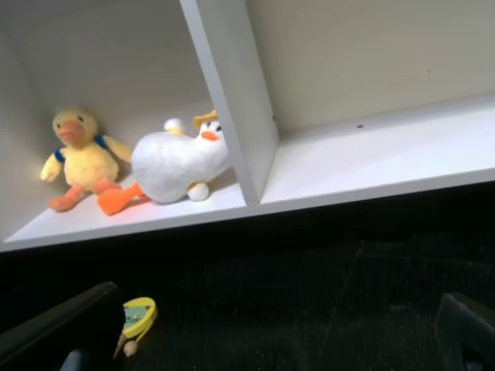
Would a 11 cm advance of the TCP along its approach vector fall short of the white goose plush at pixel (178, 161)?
yes
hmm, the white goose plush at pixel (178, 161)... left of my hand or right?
left
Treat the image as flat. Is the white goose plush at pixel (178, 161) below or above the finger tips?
above
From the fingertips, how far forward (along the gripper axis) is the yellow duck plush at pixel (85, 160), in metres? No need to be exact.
0.32 m
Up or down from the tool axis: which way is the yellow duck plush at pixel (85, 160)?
down
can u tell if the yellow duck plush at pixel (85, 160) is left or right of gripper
left
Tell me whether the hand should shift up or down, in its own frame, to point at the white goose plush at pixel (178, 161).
down
